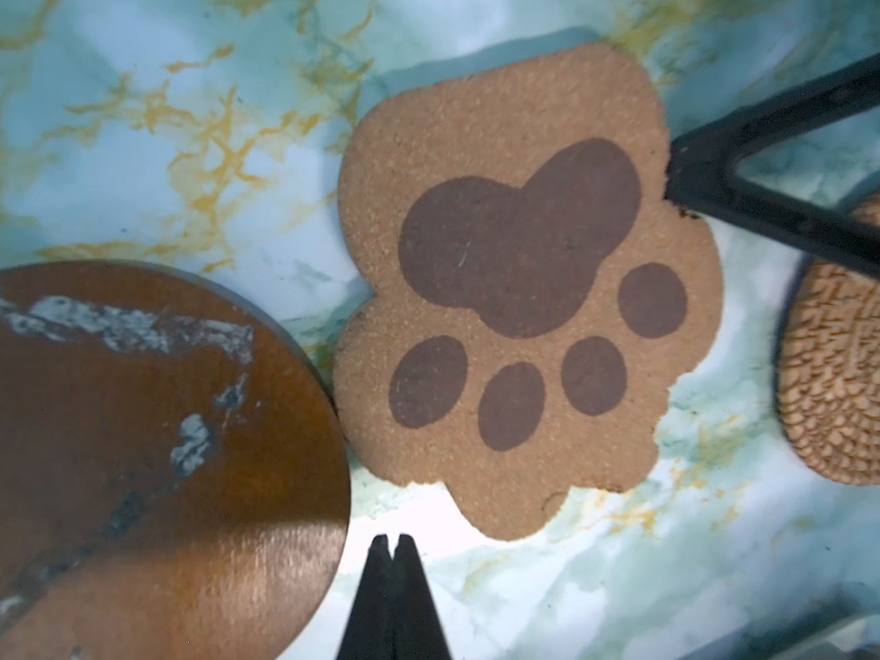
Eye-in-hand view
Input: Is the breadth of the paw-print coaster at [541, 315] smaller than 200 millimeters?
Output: yes
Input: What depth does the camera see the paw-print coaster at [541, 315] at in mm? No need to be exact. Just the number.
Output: 109
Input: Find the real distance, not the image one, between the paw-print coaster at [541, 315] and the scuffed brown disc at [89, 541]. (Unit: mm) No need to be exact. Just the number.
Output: 120
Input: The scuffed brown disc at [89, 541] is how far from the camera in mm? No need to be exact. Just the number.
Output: 89
